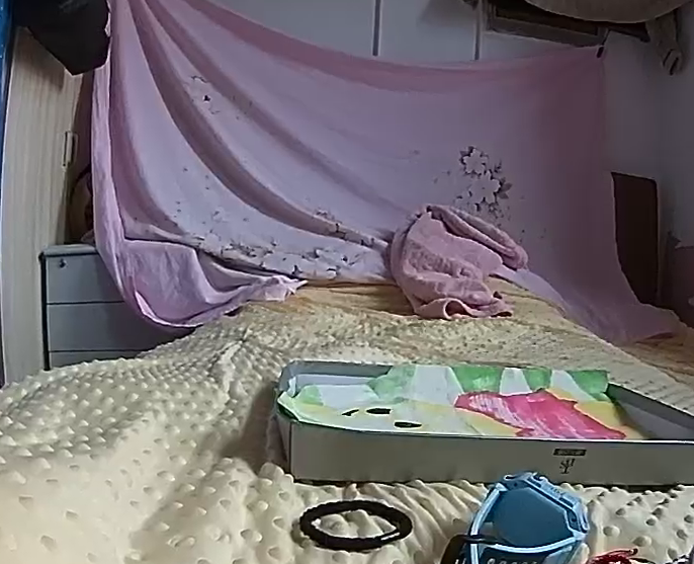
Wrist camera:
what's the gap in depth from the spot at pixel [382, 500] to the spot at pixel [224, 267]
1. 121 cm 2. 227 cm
1.
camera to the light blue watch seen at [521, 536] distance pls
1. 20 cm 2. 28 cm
2.
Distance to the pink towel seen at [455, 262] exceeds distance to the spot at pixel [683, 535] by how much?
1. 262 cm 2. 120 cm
2.
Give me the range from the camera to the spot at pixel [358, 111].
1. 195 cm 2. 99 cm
1.
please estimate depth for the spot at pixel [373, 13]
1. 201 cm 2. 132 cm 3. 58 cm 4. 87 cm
1.
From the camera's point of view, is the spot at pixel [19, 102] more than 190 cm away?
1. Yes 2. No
2.
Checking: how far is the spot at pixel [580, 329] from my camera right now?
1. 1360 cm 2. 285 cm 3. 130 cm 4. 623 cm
3.
